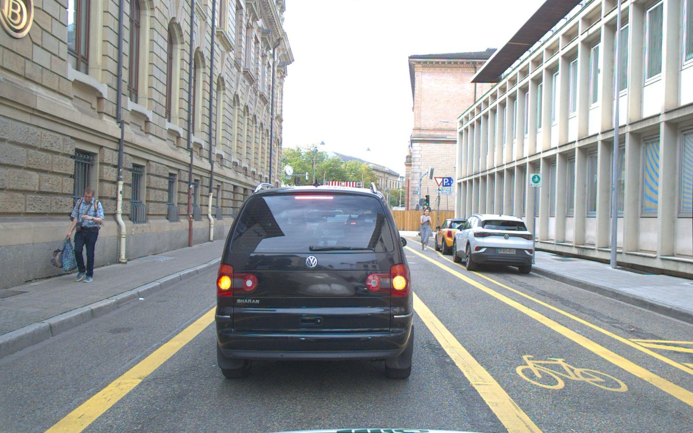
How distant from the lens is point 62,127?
11.8 meters

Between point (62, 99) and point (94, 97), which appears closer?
point (62, 99)

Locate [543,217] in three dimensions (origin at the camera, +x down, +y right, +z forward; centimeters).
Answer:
(19, 832, 2538)

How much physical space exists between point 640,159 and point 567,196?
5.89 m

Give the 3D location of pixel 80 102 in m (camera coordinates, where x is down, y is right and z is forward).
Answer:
(-2.36, -6.08, 13.04)

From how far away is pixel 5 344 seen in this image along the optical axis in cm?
632

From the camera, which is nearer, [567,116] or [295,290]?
[295,290]

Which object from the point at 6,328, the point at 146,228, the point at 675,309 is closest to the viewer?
the point at 6,328

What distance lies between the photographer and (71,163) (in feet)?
39.9

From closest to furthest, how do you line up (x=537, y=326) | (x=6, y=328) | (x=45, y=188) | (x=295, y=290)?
(x=295, y=290) < (x=6, y=328) < (x=537, y=326) < (x=45, y=188)

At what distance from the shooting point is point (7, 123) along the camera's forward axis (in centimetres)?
976

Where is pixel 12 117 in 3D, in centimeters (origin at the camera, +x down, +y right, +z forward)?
(-157, -584, 1002)

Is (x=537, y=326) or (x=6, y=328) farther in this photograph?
(x=537, y=326)

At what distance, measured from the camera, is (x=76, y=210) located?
11.2m

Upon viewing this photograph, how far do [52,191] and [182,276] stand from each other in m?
3.40

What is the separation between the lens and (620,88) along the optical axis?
19173 mm

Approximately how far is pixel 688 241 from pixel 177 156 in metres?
15.6

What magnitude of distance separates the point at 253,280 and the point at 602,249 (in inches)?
675

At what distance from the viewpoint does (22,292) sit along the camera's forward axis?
963 cm

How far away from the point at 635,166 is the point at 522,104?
40.4 feet

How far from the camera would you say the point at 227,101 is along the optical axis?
29.4 m

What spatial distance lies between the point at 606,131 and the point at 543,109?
21.4 feet

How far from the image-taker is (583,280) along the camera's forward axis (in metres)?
14.2
